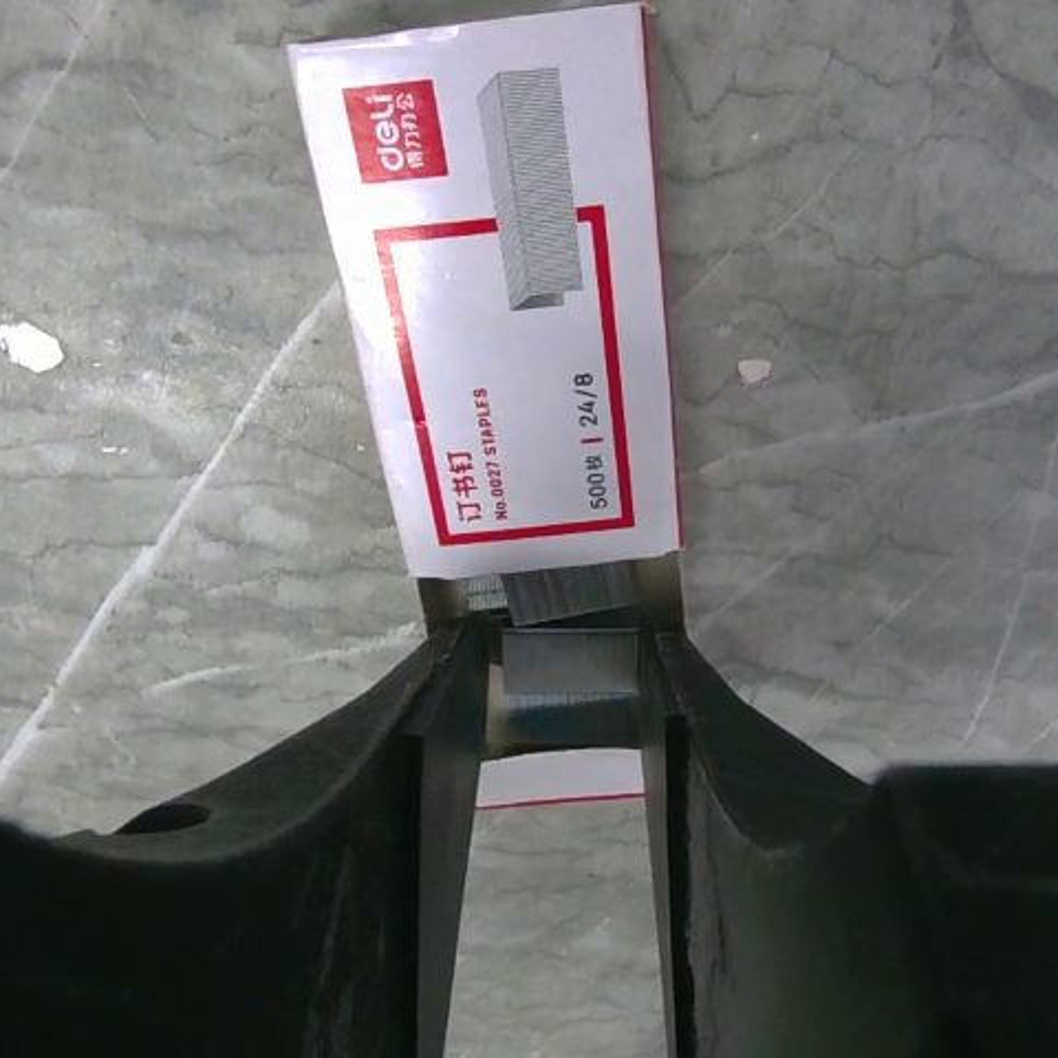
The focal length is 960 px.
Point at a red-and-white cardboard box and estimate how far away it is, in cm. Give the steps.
Pixel: (479, 122)
Edge pixels: (348, 312), (659, 278)
Apparent size = sqrt((659 - 348)^2 + (312 - 278)^2) = 313 px
Actual size ≈ 3.7 cm
Depth = focal length * actual size / apparent size = 960 * 3.7 / 313 = 11.3 cm
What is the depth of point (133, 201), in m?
0.119
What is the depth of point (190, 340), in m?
0.128
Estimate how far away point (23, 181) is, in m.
0.117
